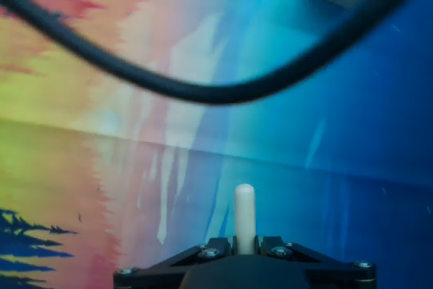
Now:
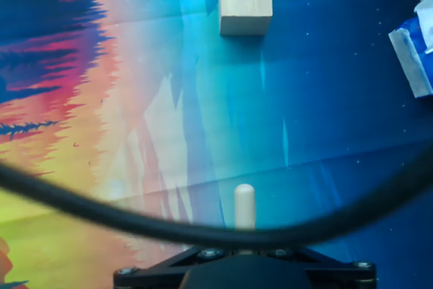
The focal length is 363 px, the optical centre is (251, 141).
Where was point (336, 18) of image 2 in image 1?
out of view
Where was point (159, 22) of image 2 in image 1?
out of view
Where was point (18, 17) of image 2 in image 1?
out of view
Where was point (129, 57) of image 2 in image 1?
out of view
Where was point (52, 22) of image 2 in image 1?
out of view
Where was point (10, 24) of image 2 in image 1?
out of view
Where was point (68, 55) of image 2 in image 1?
out of view
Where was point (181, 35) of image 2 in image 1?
out of view
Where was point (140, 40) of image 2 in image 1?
out of view
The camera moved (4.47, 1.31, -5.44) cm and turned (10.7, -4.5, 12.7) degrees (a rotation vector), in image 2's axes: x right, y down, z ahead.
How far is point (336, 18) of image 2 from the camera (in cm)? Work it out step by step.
Same point in image 1: out of view, so can't triangulate
Estimated depth: about 48.0 cm
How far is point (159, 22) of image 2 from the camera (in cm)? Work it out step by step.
Same point in image 1: out of view, so can't triangulate
Estimated depth: about 45.9 cm
